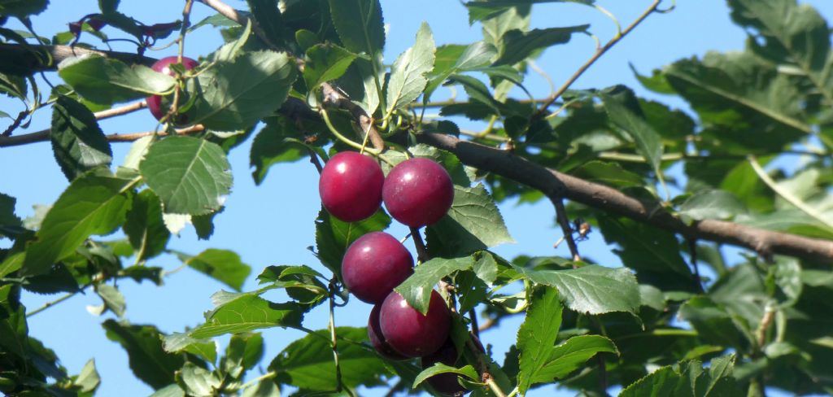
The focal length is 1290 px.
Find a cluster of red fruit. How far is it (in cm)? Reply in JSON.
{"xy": [390, 256], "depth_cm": 45.2}
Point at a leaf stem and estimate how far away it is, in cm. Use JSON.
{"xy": [342, 137], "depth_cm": 49.2}
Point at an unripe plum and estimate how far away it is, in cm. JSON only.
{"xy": [418, 192], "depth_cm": 44.9}
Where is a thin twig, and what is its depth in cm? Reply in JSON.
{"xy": [565, 227], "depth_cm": 58.0}
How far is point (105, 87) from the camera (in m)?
0.480
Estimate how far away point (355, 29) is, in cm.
50.7
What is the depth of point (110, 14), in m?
0.547
